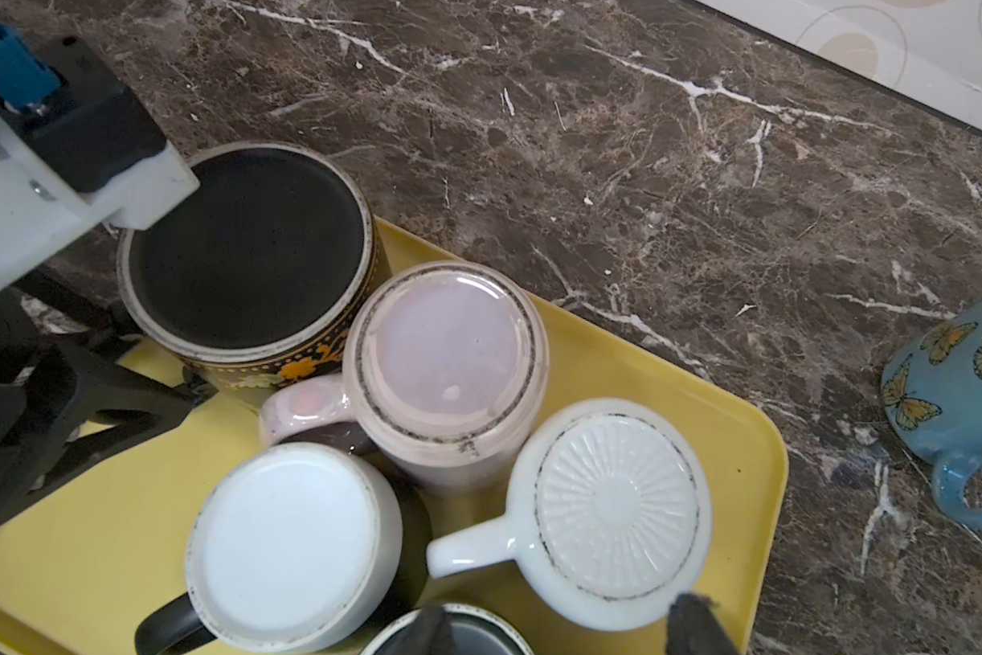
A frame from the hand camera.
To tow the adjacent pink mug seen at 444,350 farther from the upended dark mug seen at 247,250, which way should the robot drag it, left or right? right
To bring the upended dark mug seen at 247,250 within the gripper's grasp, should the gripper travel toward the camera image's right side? no
